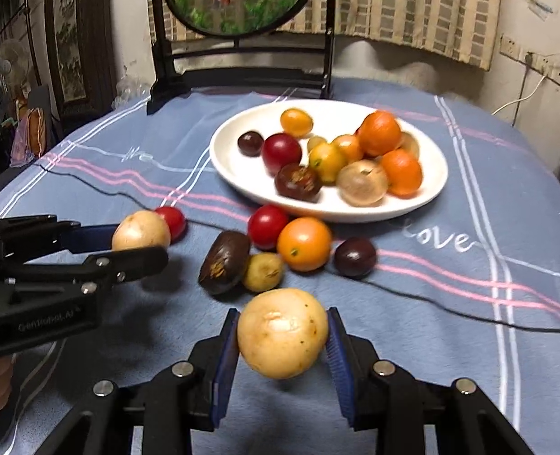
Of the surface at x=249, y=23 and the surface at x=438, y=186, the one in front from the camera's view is the surface at x=438, y=186.
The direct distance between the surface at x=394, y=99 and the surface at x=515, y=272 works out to 396 mm.
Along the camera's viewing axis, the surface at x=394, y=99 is 452 mm out.
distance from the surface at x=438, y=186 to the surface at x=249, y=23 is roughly 420 mm
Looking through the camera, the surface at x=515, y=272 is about 170 mm away.
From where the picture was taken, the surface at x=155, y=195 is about 268 mm away.
